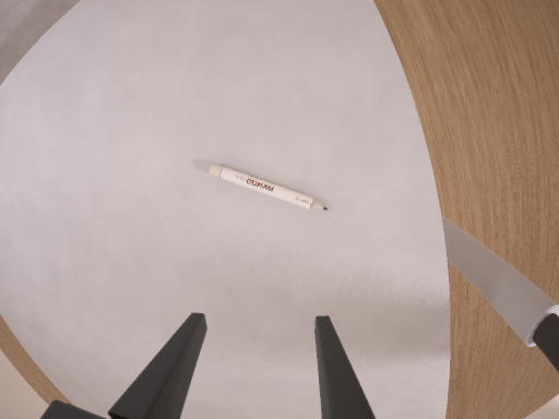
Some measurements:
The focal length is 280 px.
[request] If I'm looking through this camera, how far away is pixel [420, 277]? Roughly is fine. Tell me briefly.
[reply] The depth is 280mm.
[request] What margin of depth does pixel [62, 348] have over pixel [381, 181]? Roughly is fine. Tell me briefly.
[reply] Pixel [62, 348] sits 117mm further back.
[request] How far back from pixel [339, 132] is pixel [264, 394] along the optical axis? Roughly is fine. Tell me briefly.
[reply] About 112mm further away.
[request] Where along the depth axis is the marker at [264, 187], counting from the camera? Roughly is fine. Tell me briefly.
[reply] Roughly 246mm from the viewpoint.
